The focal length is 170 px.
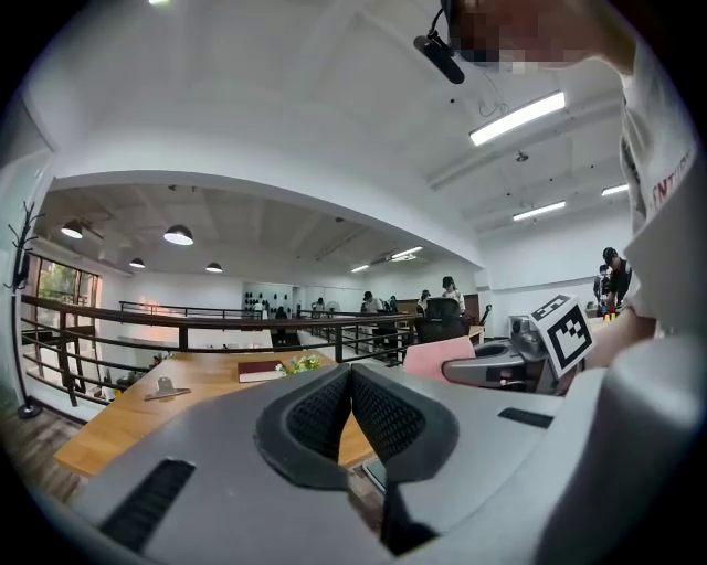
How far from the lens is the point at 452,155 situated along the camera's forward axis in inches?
90.05

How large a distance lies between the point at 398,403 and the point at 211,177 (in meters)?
1.788

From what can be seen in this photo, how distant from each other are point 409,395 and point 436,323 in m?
1.511

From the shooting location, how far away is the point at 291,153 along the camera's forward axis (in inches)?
56.61

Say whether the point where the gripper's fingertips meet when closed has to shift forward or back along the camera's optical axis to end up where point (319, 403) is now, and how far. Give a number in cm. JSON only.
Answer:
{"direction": "back", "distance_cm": 3.7}

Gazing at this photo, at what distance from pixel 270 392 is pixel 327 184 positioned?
1898 mm

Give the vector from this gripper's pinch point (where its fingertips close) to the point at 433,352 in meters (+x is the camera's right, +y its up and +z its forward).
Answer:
(0.119, -0.053, 0.117)

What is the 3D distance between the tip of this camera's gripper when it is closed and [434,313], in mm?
1503

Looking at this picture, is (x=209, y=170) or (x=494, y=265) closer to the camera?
(x=209, y=170)

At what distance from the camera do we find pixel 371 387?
0.267ft

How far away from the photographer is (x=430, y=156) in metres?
2.400

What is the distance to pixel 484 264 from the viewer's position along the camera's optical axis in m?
4.093

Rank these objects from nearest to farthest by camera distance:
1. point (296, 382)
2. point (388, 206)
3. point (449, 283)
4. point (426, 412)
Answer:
point (426, 412) < point (296, 382) < point (388, 206) < point (449, 283)

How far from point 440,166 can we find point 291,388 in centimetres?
383.4

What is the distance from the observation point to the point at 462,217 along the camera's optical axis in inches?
145.09

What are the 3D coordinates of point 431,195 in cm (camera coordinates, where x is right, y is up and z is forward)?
(161.3, 172.9, 290.1)

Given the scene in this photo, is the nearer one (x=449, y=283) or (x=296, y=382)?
(x=296, y=382)

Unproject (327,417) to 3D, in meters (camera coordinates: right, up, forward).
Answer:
(-0.012, -0.073, 0.076)

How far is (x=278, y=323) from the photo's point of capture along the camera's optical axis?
1.233 m

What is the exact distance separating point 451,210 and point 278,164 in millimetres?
3656

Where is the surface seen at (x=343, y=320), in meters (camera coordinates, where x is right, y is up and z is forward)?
(-0.065, -0.355, 1.538)

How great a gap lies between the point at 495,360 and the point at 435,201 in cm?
365.1

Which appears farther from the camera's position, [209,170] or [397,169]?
[397,169]

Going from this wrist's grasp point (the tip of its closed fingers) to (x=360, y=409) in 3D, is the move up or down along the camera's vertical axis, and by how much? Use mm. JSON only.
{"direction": "down", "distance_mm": 26}

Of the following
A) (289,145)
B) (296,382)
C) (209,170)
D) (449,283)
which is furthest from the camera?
(449,283)

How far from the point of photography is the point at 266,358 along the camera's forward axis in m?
0.962

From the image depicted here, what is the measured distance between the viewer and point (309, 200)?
152.1 centimetres
